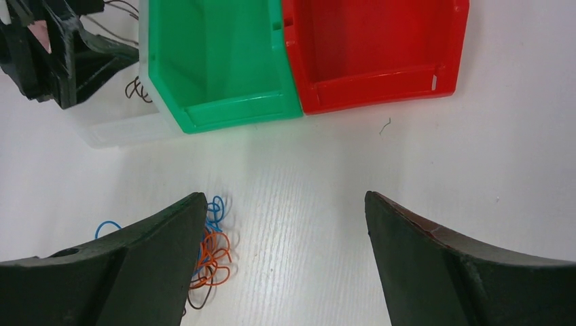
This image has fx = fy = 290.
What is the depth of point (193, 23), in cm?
30.6
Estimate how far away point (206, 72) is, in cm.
32.1
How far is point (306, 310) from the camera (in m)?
0.267
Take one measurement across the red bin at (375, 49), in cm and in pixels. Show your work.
Real size ≈ 12.1 cm
Edges: (289, 57), (460, 57)
Apparent size = 460 − 289 = 171 px
